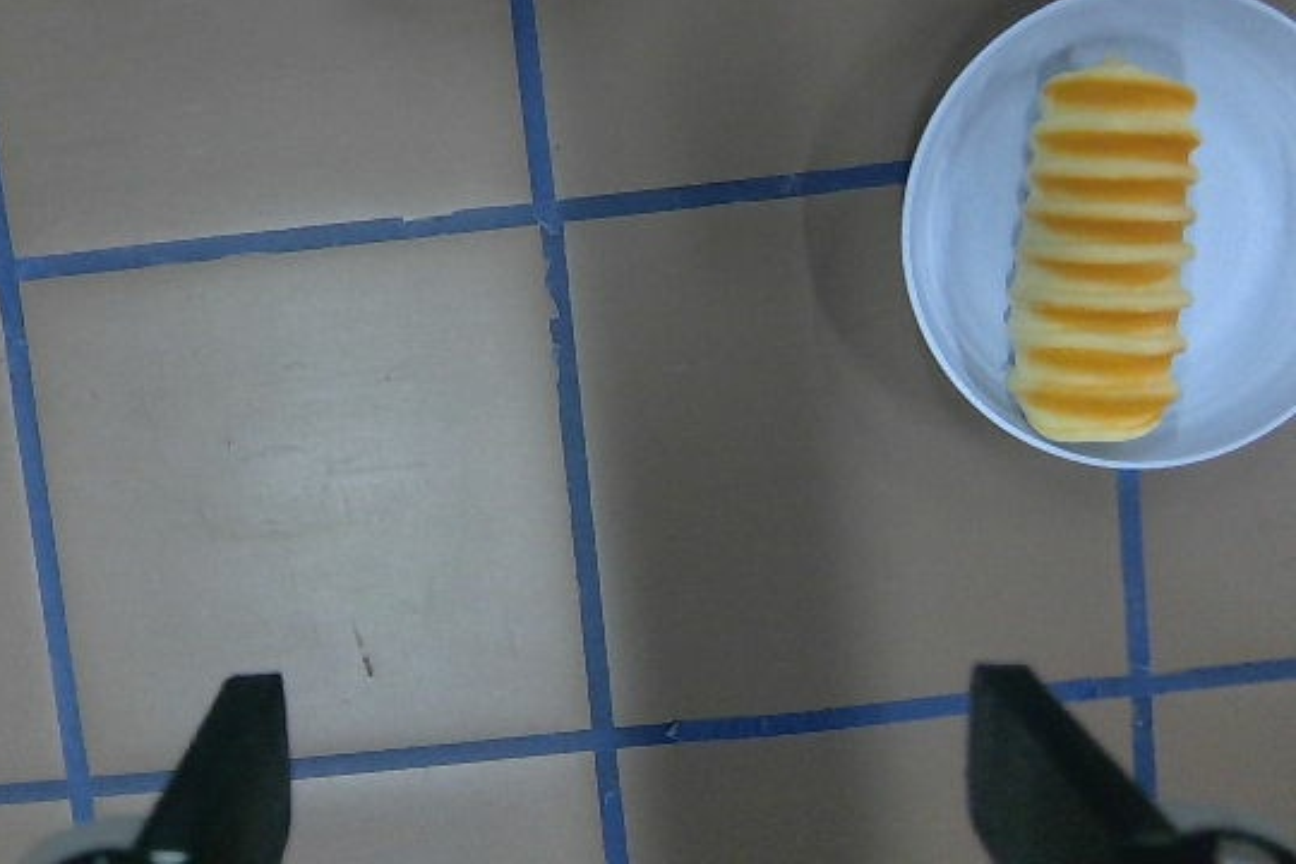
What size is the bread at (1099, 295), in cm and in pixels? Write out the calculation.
True size ≈ 14.8 cm
Opposite edges: (1091, 440), (1114, 66)
Apparent size = √((1114 − 1091)² + (440 − 66)²) = 375 px
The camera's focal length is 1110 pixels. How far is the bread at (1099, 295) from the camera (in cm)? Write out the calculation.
Distance = focal length × true size / apparent size = 1110 × 14.8 / 375 = 43.8 cm
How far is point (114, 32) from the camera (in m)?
0.475
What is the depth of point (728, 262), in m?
0.481
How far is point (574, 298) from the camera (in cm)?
48.3
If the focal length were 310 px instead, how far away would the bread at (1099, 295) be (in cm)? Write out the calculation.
Distance = focal length × true size / apparent size = 310 × 14.8 / 375 = 12.2 cm
